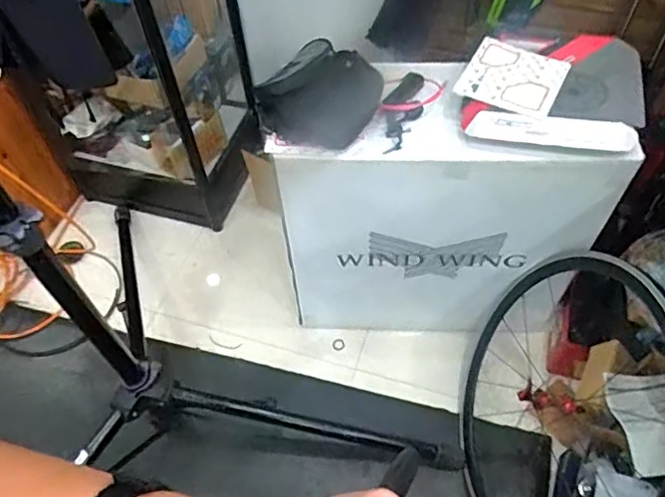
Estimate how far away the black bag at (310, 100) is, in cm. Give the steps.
Edge pixels: (360, 54), (282, 140)
Physical size ≈ 21.8 cm
Size in the image = sqrt((360 - 282)^2 + (140 - 54)^2) = 116 px
Focal length ≈ 560 px
Depth = focal length * physical size / size in the image = 560 * 21.8 / 116 = 105.2 cm
